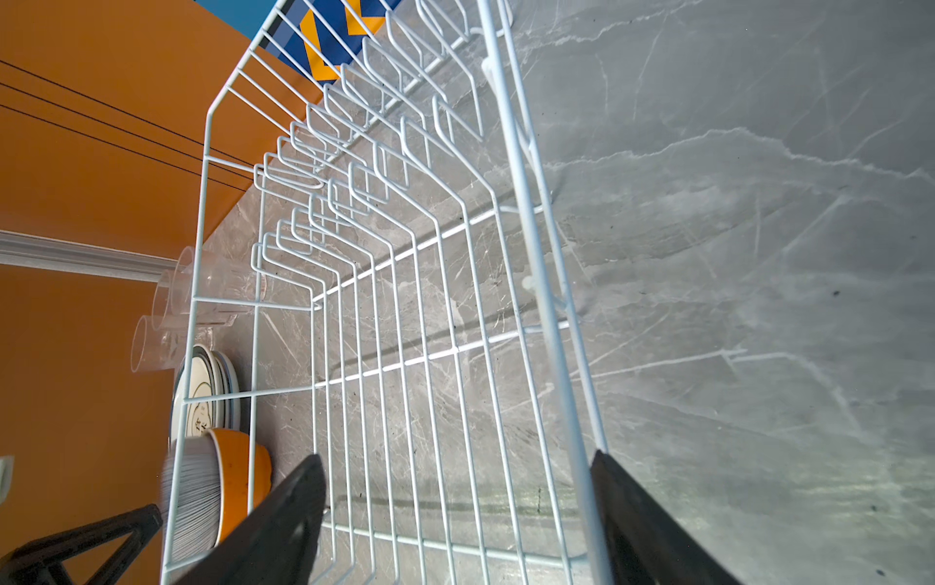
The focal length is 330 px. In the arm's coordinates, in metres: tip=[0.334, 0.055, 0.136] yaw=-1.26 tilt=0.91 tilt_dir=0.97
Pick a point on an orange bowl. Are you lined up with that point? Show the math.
Orange bowl: pixel (237, 486)
Where the gripper would land if it went straight down: (584, 414)
Gap right in the picture: about -0.333 m
Gap up in the picture: about -0.088 m
Picture right, in the arm's axes = (cos(yaw), sin(yaw)) = (cos(-1.26), sin(-1.26)) = (0.306, -0.952)
Picture up, in the arm's axes = (-sin(yaw), cos(yaw)) = (0.952, 0.306)
Move = gap right * picture right + gap up * picture up = -0.333 * (0.306, -0.952) + (-0.088) * (0.952, 0.306) = (-0.186, 0.290) m
New position = tip + move = (0.334, 0.055) + (-0.186, 0.290) = (0.148, 0.345) m
Distance to move = sqrt((-0.186)^2 + 0.290^2) = 0.345 m
Lined up (within 0.02 m)? 0.345 >= 0.02, so no
